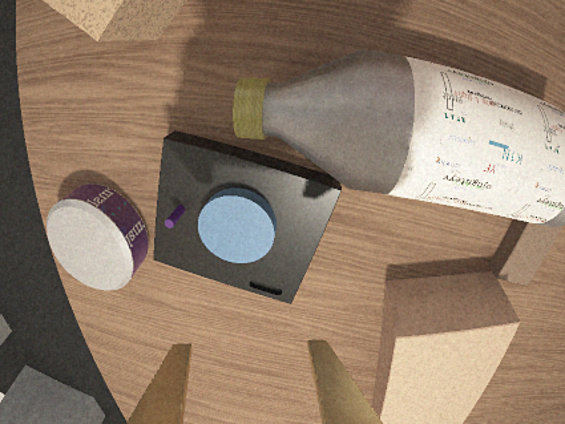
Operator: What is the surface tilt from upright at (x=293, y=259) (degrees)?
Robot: 90
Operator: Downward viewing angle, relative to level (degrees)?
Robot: 61
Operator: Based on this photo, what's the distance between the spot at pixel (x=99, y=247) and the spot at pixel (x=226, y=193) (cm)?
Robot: 11
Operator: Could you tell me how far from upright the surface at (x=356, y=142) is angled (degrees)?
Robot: 60
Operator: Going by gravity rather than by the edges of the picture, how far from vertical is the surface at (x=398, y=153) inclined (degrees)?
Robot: 81
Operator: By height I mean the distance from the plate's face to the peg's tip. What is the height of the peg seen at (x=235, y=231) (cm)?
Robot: 1
